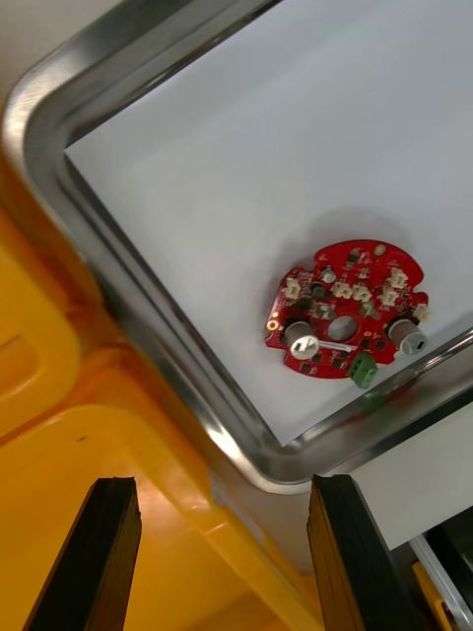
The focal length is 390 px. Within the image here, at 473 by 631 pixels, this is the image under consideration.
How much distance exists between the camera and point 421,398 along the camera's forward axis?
0.775 feet

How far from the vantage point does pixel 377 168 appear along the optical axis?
0.663ft

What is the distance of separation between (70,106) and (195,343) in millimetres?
128

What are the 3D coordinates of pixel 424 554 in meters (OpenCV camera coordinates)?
(0.591, 0.745, 1.147)

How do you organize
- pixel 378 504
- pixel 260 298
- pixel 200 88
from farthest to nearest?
pixel 378 504 → pixel 260 298 → pixel 200 88

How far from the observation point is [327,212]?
20.6 centimetres

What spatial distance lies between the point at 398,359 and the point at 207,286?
0.134 meters

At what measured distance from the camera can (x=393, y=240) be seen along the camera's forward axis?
21.8 centimetres

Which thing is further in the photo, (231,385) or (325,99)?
(231,385)

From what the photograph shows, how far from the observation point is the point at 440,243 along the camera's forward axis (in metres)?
0.223

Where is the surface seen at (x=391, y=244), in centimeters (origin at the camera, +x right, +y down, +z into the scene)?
(8.6, -3.3, 20.3)

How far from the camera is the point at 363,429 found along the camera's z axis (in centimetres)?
24.1

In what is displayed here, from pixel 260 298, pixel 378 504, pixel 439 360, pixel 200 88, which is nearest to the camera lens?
pixel 200 88

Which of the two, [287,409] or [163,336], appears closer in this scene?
[163,336]

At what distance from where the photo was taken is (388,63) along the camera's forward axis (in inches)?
7.31

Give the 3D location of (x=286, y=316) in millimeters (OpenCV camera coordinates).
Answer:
(33, 6, 215)

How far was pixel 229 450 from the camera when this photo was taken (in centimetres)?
22.0

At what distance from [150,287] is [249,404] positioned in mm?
98

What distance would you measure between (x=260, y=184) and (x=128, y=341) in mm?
104

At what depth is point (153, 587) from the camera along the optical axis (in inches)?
11.34

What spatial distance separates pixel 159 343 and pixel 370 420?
0.469 feet

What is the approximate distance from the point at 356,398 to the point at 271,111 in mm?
180

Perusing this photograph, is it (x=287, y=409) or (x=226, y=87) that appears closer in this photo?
(x=226, y=87)
